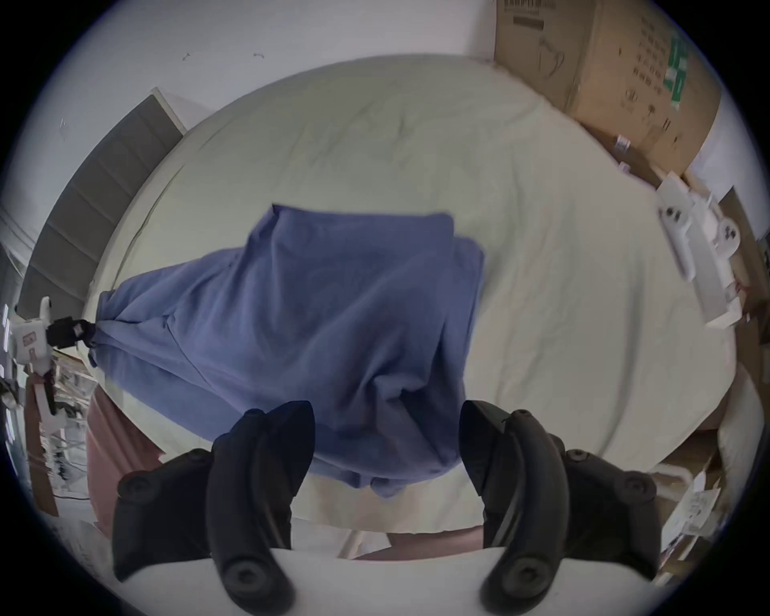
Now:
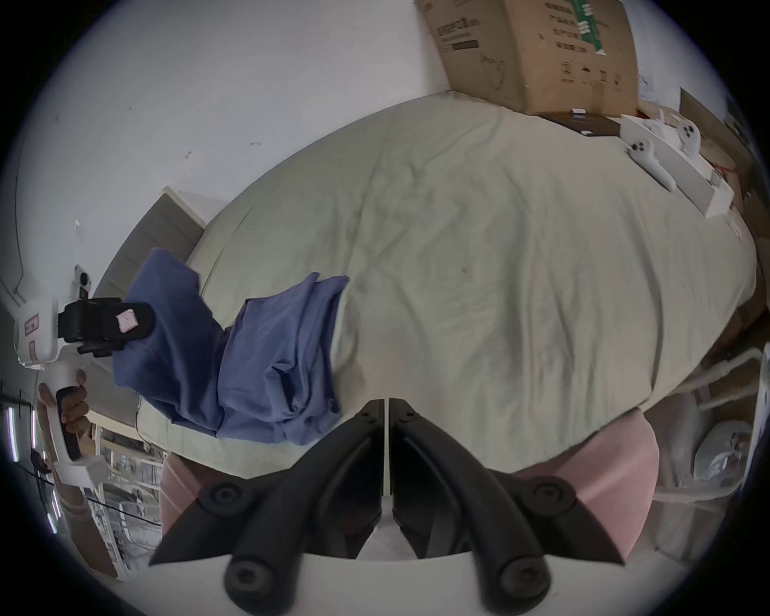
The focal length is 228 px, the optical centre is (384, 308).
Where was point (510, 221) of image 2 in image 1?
[492, 235]
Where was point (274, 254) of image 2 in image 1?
[217, 186]
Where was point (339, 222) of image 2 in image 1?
[291, 166]
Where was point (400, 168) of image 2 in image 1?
[389, 118]
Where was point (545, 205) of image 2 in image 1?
[545, 230]
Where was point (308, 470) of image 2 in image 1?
on the gripper
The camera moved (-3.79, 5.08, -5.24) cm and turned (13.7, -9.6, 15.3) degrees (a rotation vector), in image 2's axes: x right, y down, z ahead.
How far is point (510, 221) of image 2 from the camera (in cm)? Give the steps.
In image 1: (492, 235)
Lens distortion: too large to triangulate
Estimated depth: about 21.8 cm
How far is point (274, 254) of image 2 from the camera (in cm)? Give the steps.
In image 1: (217, 186)
Lens distortion: too large to triangulate
Estimated depth: about 37.9 cm
